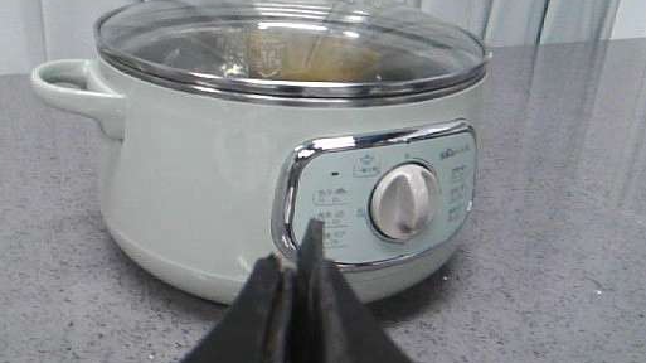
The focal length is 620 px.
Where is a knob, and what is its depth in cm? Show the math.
Location: (404, 198)
Opposite edges: (377, 229), (432, 173)
Span in the image = √((432 - 377)² + (229 - 173)²) = 78 px
Actual span ≈ 3.9 cm
Depth = focal length × actual span / span in the image = 620 × 3.9 / 78 = 31.0 cm
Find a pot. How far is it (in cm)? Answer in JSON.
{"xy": [261, 106], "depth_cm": 28.8}
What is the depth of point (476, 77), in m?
0.342
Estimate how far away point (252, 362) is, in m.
0.079
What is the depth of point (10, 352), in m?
0.317
